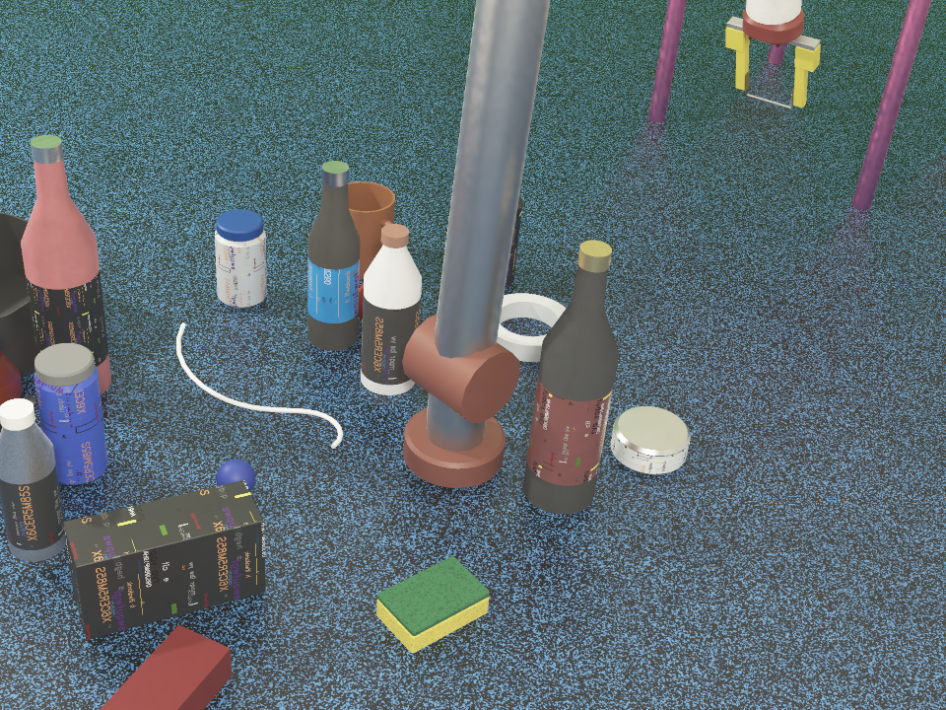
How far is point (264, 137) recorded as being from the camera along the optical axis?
1.984 metres

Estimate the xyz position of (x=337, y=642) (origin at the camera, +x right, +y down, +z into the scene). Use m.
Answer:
(-0.124, 0.264, 1.186)

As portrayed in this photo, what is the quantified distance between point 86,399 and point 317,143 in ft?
2.677

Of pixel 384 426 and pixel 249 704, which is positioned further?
pixel 384 426

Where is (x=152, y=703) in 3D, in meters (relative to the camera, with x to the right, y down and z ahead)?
(-0.266, 0.289, 1.070)

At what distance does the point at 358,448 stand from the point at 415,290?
184 mm

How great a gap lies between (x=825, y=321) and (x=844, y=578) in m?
0.475

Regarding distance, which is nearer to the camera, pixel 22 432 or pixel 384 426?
pixel 22 432

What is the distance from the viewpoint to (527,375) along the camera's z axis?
154.1 centimetres

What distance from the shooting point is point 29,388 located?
144.9 centimetres

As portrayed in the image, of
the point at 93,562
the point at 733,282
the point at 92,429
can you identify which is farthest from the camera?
the point at 733,282

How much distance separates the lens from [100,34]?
225.2 cm

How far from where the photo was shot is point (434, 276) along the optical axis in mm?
1702

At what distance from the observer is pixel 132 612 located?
1.169 metres

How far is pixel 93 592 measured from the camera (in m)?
1.134

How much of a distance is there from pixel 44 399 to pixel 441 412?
39.4cm

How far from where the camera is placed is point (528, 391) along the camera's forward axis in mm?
1515

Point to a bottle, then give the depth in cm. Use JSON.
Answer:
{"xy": [63, 264], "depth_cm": 133.1}
